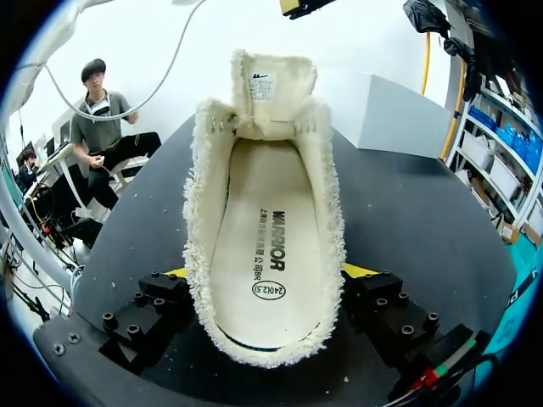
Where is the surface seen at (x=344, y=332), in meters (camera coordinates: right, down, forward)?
(0.045, 0.084, 0.085)

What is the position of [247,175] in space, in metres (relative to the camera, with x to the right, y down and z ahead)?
(-0.020, -0.021, 0.137)

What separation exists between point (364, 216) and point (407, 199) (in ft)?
0.29

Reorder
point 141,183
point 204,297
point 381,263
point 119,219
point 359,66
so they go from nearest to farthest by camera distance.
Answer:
point 204,297 → point 381,263 → point 119,219 → point 141,183 → point 359,66

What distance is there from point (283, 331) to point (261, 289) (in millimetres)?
25

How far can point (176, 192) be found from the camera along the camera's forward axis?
18.5cm

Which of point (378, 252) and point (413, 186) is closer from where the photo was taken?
point (378, 252)

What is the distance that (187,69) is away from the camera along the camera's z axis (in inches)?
39.61

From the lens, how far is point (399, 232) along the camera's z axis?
5.75 inches

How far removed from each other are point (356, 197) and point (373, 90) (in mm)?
190

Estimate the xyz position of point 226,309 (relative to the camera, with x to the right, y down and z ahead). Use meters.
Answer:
(-0.022, 0.052, 0.073)

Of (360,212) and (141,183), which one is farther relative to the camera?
(141,183)

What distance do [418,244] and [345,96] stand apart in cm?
29.3

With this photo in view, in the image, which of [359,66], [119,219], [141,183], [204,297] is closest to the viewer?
[204,297]

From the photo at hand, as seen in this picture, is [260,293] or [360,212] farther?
[360,212]

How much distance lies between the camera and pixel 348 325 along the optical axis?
8.8cm

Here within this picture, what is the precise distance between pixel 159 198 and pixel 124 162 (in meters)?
1.37

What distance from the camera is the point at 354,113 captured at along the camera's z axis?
0.27m

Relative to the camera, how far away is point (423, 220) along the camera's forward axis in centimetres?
15.8

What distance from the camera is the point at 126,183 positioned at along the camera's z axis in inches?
50.08

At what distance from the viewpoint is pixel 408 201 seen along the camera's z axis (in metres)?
0.18

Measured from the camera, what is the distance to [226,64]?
1.04m

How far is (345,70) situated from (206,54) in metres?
1.29
